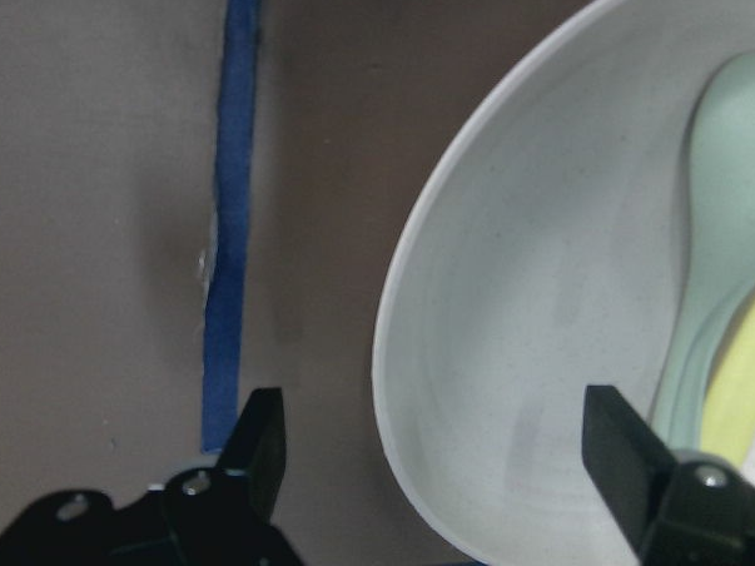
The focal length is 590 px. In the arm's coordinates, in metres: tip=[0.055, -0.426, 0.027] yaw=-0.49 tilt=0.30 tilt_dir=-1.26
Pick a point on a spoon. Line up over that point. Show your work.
Spoon: pixel (736, 133)
Where the gripper would land: (425, 384)
Gap right in the image: about 0.085 m
Gap up in the image: about 0.067 m
Image right, in the arm's axes = (cos(yaw), sin(yaw)) = (cos(-0.49), sin(-0.49)) = (0.882, -0.471)
Image up, in the arm's axes = (-sin(yaw), cos(yaw)) = (0.471, 0.882)
Move = gap right * image right + gap up * image up = 0.085 * (0.882, -0.471) + 0.067 * (0.471, 0.882) = (0.107, 0.019) m
Target = tip + move = (0.055, -0.426) + (0.107, 0.019) = (0.162, -0.407) m
Distance to move = sqrt(0.107^2 + 0.019^2) = 0.109 m
Lined up before moving (within 0.02 m)? 0.109 >= 0.02, so no
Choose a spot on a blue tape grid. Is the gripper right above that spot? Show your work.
Blue tape grid: pixel (236, 102)
Where the gripper would land: (425, 384)
Gap right in the image: about -0.043 m
Gap up in the image: about 0.079 m
Image right, in the arm's axes = (cos(yaw), sin(yaw)) = (cos(-0.49), sin(-0.49)) = (0.882, -0.471)
Image up, in the arm's axes = (-sin(yaw), cos(yaw)) = (0.471, 0.882)
Move = gap right * image right + gap up * image up = -0.043 * (0.882, -0.471) + 0.079 * (0.471, 0.882) = (-0.001, 0.090) m
Target = tip + move = (0.055, -0.426) + (-0.001, 0.090) = (0.054, -0.336) m
Distance to move = sqrt((-0.001)^2 + 0.090^2) = 0.090 m
Lined up (within 0.02 m)? 0.090 >= 0.02, so no
